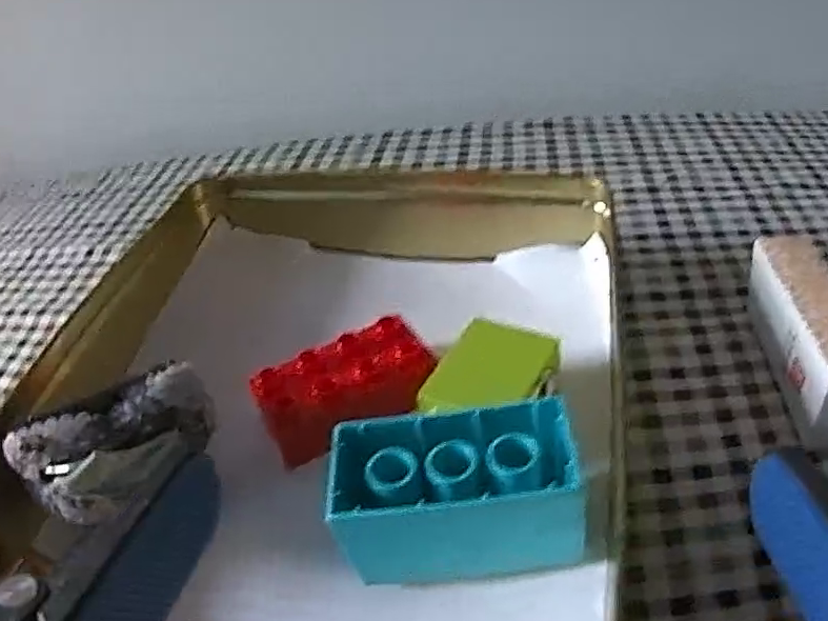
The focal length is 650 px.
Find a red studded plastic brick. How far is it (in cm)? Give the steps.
Location: (370, 373)
Edge pixels: (266, 424), (426, 347)
Apparent size = sqrt((426 - 266)^2 + (424 - 347)^2) = 178 px
Real size: about 6.0 cm
Depth = focal length * real size / apparent size = 650 * 6.0 / 178 = 21.9 cm
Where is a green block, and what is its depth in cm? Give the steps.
Location: (499, 363)
Edge pixels: (435, 367), (559, 355)
Apparent size = sqrt((559 - 435)^2 + (367 - 355)^2) = 125 px
Real size: about 3.8 cm
Depth = focal length * real size / apparent size = 650 * 3.8 / 125 = 19.8 cm
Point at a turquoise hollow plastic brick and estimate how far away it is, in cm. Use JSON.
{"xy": [504, 462], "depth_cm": 16.0}
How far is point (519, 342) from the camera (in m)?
0.201
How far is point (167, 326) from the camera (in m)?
0.251
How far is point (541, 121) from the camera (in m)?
0.439
